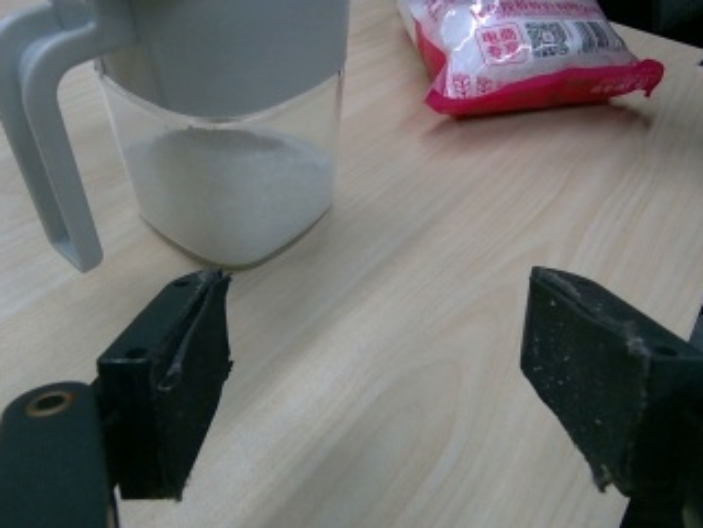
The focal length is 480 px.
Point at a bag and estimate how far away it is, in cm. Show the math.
Pixel: (519, 51)
Endpoints: (422, 58), (638, 58)
Apparent size = 638 - 422 = 216 px
Physical size ≈ 12.5 cm
Distance = focal length × physical size / apparent size = 480 × 12.5 / 216 = 27.8 cm
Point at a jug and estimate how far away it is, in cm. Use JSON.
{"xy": [203, 122], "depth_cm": 14.3}
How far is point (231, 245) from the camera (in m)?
0.181
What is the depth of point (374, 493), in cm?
13.7
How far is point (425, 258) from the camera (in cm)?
20.5
